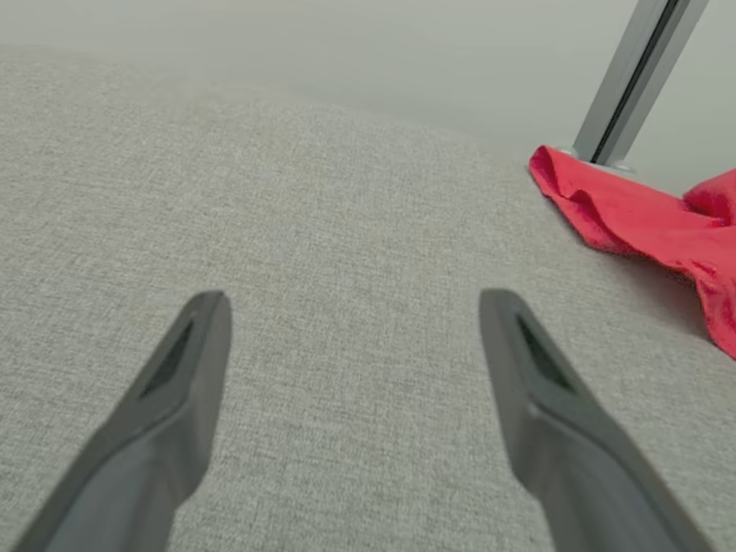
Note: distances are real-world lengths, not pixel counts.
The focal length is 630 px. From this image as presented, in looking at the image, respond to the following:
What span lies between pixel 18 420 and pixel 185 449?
138mm

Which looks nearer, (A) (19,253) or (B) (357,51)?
(A) (19,253)

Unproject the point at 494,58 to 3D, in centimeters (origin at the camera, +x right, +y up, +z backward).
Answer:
(14.3, 24.6, -70.3)

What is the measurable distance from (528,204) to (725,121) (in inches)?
19.98

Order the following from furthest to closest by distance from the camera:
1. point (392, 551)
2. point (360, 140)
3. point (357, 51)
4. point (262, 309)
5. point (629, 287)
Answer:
point (357, 51) > point (360, 140) > point (629, 287) > point (262, 309) > point (392, 551)

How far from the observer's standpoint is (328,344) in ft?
0.762

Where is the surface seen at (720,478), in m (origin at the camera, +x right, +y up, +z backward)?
(0.123, -0.071, -0.218)

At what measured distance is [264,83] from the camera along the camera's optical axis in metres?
0.750

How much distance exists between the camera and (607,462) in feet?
0.232

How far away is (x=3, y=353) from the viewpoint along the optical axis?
0.672ft

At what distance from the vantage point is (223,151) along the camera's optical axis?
333 mm

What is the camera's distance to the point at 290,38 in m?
0.716

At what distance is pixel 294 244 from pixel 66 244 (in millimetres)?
92

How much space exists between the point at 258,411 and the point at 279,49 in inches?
23.85

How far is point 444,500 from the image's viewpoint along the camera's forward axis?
0.193 m

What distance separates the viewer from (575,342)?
0.259m

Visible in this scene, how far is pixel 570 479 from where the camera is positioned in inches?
2.84

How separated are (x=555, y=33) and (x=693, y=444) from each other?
56.5cm

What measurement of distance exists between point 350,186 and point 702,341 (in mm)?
181

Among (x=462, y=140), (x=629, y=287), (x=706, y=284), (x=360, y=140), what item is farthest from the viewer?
(x=462, y=140)

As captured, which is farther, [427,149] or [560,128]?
[560,128]

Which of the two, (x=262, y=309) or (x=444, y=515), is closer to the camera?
(x=444, y=515)

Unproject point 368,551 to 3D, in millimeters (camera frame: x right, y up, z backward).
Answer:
(0, -78, -178)
